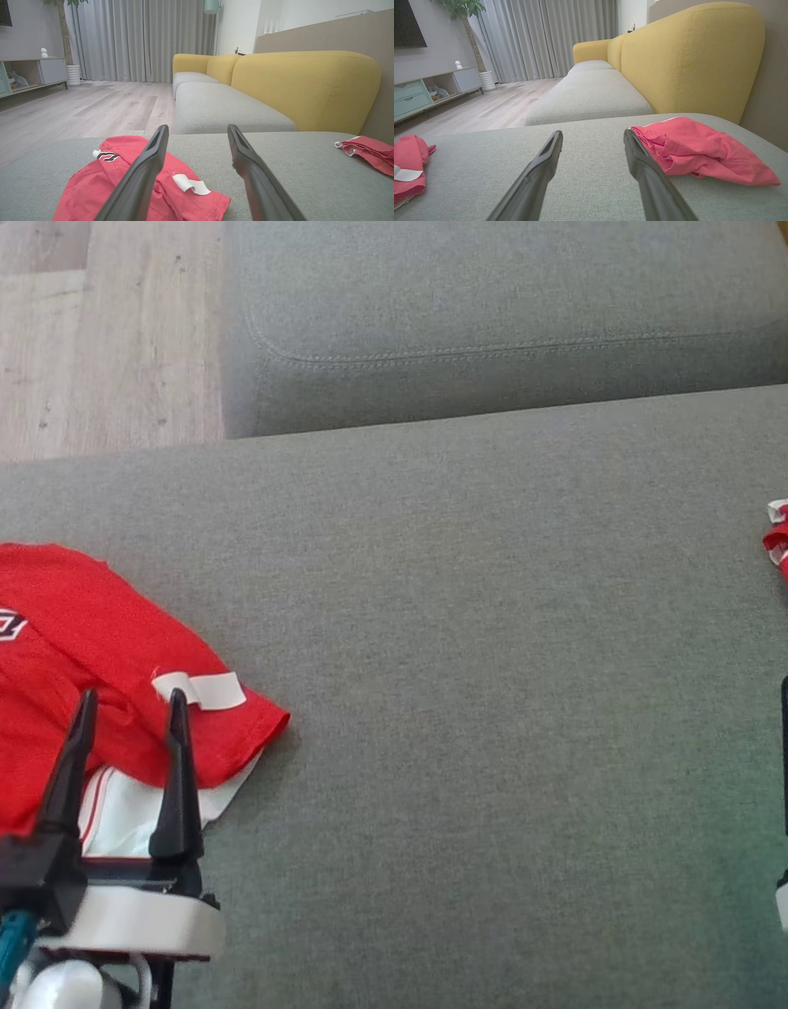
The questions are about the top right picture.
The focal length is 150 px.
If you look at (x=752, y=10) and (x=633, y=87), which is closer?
(x=752, y=10)

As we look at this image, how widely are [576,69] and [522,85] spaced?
173.6 centimetres

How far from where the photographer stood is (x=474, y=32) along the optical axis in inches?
111.14

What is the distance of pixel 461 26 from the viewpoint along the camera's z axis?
2632mm

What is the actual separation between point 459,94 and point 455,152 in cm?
249.5

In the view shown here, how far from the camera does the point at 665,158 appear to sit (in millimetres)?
215

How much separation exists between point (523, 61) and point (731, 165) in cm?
391.2

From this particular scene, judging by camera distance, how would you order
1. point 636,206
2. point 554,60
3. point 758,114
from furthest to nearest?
point 554,60 > point 758,114 > point 636,206

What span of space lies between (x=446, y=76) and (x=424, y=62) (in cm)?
33.3

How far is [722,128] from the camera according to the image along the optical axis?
36.0 centimetres

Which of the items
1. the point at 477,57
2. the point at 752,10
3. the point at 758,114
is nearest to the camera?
the point at 752,10

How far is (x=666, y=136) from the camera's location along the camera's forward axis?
216mm

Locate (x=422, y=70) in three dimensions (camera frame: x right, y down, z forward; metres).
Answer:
(-2.339, -0.735, 1.977)

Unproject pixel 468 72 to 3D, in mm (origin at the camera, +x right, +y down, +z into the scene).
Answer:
(-1941, -811, 2333)

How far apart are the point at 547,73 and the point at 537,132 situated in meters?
3.44

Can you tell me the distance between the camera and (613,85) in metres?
0.85

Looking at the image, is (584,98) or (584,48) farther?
(584,48)

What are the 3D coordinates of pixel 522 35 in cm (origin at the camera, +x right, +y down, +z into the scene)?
(-144.8, -187.3, 315.8)

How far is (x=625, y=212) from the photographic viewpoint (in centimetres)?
19.0

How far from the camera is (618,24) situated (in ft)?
9.78

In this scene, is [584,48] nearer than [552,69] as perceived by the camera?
Yes

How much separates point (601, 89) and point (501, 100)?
6.290ft

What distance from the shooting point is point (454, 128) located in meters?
1.44
